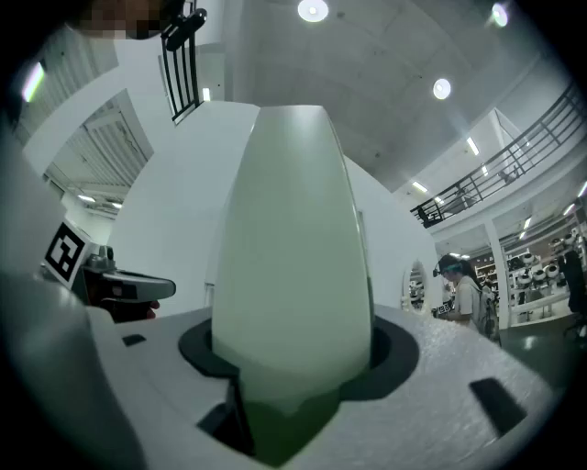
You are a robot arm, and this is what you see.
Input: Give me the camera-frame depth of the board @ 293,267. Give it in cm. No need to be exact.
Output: I'd say 7 centimeters.
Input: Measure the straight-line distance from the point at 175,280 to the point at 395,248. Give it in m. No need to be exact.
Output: They're about 2.01 meters apart.
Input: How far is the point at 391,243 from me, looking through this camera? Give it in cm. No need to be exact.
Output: Maybe 135 centimeters.
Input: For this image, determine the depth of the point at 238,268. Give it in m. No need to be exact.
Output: Around 0.07 meters.
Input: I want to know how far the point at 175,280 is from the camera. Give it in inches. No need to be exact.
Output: Its depth is about 28 inches.
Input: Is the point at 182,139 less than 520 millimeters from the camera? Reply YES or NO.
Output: NO
